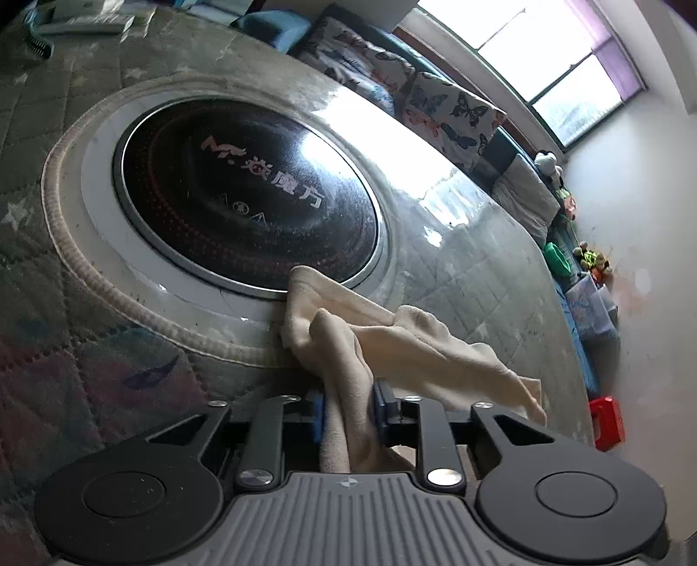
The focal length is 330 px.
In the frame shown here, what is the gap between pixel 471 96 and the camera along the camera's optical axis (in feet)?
4.959

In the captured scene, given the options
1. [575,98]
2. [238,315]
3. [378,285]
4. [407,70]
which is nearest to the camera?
[238,315]

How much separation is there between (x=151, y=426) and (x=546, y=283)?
2.142ft

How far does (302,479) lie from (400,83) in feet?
6.410

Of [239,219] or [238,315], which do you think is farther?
[239,219]

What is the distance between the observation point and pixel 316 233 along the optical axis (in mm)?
232

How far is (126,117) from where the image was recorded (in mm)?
172

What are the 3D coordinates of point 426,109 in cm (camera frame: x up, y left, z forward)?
(113.0, -44.4, 158.3)

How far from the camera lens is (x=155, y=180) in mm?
169

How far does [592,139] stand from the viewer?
215.3 cm

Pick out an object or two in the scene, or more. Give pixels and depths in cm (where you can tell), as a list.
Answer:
- quilted table cover (65, 305)
- red box (607, 422): 117.8 cm
- comb (38, 44)
- cream garment (413, 344): 18.0 cm
- round black cooktop (243, 196): 20.8 cm

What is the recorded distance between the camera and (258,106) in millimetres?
275

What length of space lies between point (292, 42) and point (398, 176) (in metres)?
1.349

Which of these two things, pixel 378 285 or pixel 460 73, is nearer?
pixel 378 285

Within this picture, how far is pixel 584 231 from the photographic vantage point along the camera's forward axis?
2079 millimetres

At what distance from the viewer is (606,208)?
1.925 m

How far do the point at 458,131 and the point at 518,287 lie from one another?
5.385 ft

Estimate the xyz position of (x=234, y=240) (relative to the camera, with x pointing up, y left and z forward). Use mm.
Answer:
(40, 71, 186)
